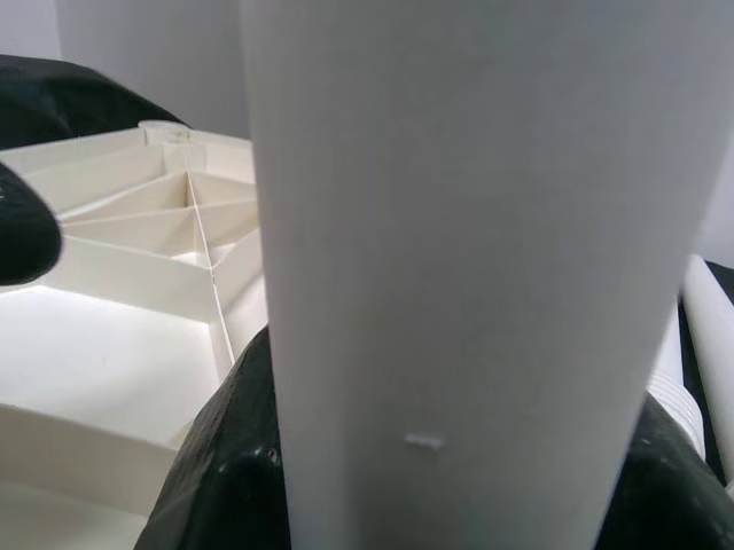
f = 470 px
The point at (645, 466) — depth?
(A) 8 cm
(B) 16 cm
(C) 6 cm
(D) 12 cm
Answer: (C)
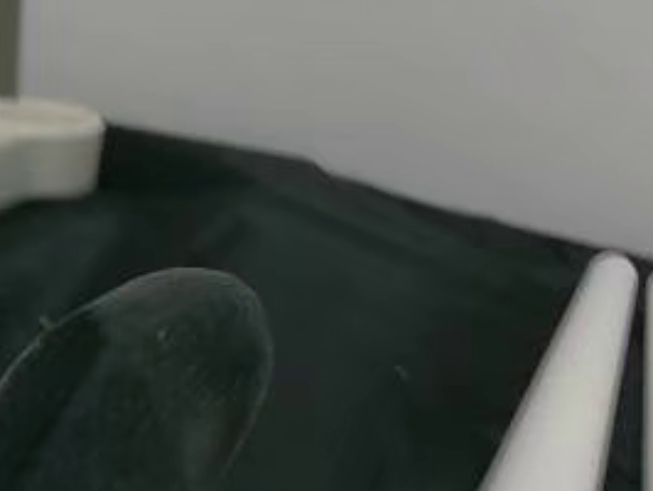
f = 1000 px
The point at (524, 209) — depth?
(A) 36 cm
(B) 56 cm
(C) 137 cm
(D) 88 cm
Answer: (B)
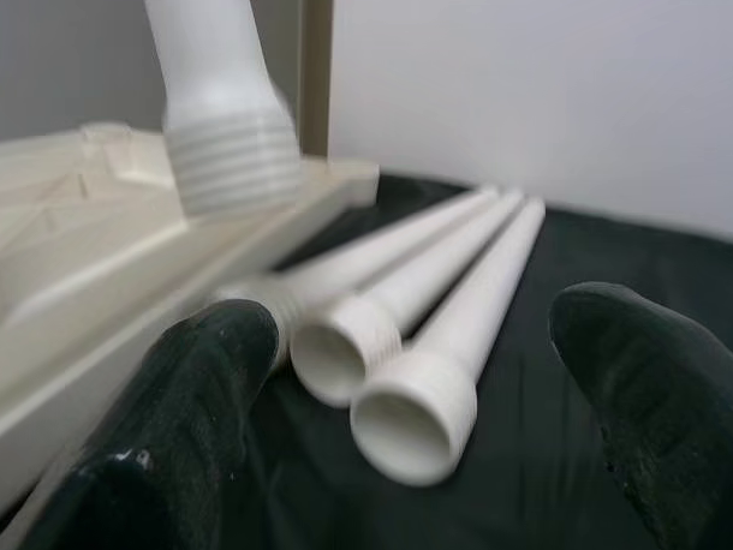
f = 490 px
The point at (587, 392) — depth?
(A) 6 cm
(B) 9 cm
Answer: (B)
